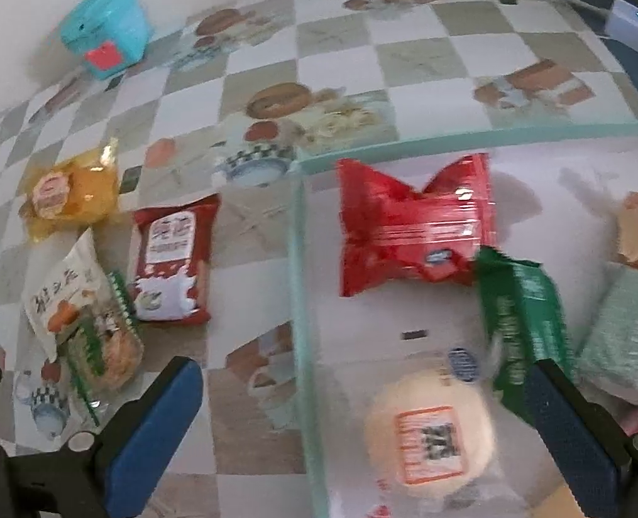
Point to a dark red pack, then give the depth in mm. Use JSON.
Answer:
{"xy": [170, 256], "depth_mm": 219}

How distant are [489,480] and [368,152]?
190 mm

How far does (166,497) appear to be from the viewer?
186 mm

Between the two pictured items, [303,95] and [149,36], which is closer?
[303,95]

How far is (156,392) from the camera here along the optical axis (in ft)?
0.285

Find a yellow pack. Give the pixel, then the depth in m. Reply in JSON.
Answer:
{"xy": [66, 193], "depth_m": 0.247}

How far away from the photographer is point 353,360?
0.195 m

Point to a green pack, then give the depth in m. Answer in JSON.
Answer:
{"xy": [525, 325], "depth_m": 0.142}

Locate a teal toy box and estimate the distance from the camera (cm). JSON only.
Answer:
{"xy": [104, 27], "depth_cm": 30.6}

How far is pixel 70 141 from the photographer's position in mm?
341

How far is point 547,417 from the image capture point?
0.269ft

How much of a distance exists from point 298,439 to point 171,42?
0.418 m

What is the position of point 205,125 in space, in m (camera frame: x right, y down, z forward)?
(-0.094, -0.107, 0.293)

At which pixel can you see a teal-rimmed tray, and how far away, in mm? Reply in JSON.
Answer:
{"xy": [299, 243], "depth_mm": 209}

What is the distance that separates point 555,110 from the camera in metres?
0.232

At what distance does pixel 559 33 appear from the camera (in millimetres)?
263

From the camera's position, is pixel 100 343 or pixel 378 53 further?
pixel 378 53

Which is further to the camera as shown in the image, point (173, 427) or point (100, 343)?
point (100, 343)

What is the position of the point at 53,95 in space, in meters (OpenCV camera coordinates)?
(-0.370, -0.216, 0.402)

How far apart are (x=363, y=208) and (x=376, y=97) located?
0.125 meters

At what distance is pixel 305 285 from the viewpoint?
0.683 ft

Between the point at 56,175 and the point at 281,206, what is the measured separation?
0.613 ft

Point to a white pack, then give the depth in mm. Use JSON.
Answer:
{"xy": [60, 300], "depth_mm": 234}
